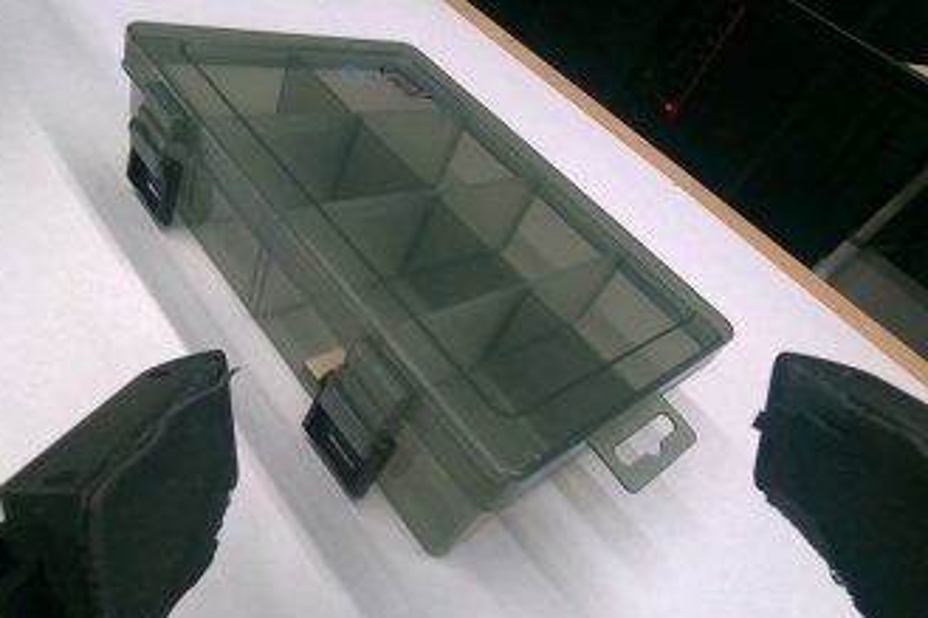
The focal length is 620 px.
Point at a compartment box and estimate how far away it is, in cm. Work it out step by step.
Position in the image: (486, 331)
Edges: (127, 43), (632, 489)
Size in pixels = sqrt((632 - 127)^2 + (489 - 43)^2) = 674 px
Physical size: about 21.2 cm
Depth = focal length * physical size / size in pixels = 620 * 21.2 / 674 = 19.5 cm
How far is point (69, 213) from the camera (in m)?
0.200
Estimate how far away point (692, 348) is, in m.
0.203
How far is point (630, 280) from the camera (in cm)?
23.0
